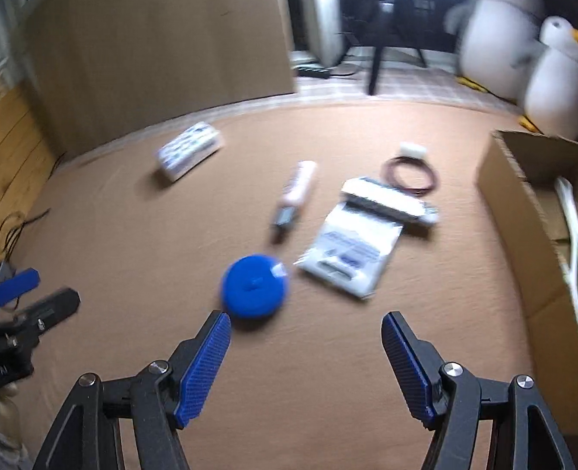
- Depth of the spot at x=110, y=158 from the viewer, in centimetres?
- 39.1 centimetres.
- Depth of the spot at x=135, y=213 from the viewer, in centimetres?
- 28.6 centimetres.
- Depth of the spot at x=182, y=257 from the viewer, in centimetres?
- 23.6 centimetres.
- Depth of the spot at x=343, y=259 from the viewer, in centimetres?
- 19.7 centimetres.
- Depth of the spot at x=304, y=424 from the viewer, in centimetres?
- 14.3 centimetres.
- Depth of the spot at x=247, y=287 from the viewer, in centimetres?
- 19.2 centimetres.
